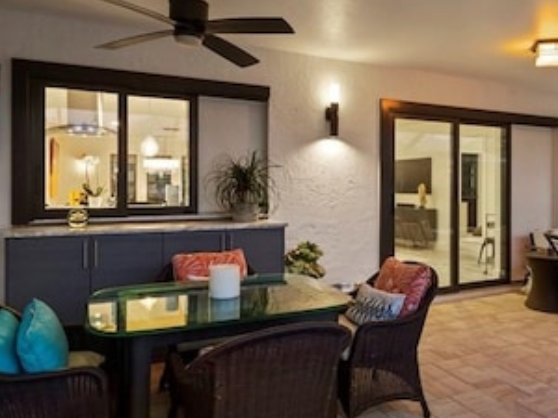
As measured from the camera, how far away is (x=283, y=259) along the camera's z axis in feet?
15.1

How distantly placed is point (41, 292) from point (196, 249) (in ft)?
3.72

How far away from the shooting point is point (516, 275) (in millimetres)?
6279

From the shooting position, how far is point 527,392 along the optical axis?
317 cm

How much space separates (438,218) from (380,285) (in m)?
2.88

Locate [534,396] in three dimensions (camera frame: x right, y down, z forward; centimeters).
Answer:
(175, 127, 311)

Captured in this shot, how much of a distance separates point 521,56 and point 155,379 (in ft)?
14.7

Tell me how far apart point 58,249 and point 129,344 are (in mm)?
1898

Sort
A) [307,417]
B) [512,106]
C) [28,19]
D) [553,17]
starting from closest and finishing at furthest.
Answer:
[307,417] < [553,17] < [28,19] < [512,106]

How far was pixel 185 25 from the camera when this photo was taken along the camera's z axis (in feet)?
9.33

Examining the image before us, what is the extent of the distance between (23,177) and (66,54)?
3.49 ft

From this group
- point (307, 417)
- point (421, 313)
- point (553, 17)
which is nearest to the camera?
point (307, 417)

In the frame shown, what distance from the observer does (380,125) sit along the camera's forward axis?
5.40 m

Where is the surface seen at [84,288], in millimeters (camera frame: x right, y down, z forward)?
(-1431, 596, 3930)

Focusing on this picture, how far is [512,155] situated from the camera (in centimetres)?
616

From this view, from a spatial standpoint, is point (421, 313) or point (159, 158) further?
point (159, 158)

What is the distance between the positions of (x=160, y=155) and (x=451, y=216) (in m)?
3.52

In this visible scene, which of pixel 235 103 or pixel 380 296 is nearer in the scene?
pixel 380 296

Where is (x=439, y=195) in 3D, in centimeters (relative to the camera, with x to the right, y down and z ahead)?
(207, -17, 585)

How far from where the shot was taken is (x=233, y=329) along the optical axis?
241 cm

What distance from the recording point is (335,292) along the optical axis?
296cm

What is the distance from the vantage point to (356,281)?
17.6 feet

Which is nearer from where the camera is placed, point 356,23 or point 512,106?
point 356,23
